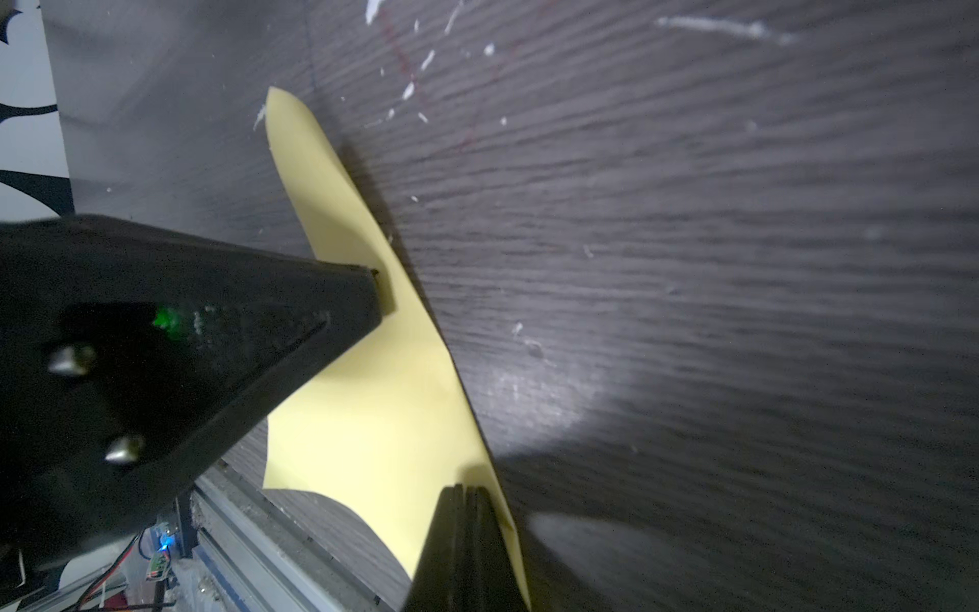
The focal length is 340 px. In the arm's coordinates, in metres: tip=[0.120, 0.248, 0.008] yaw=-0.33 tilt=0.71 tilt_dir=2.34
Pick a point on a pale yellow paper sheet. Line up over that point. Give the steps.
Pale yellow paper sheet: pixel (375, 438)
Going straight down, the gripper lands at: (479, 500)
Error right in the picture: about -0.040 m
Error up in the picture: about 0.006 m
Picture right, in the arm's axes = (cos(yaw), sin(yaw)) = (cos(-0.33), sin(-0.33)) = (0.946, -0.324)
Picture up, in the arm's axes = (-sin(yaw), cos(yaw)) = (0.324, 0.946)
Move = error right * picture right + error up * picture up = -0.040 * (0.946, -0.324) + 0.006 * (0.324, 0.946) = (-0.036, 0.019) m
Goal = tip + move = (0.120, 0.248) + (-0.036, 0.019) = (0.084, 0.267) m
Length of the move = sqrt((-0.036)^2 + 0.019^2) = 0.041 m
Lined up before the move (within 0.02 m)? 0.041 >= 0.02, so no
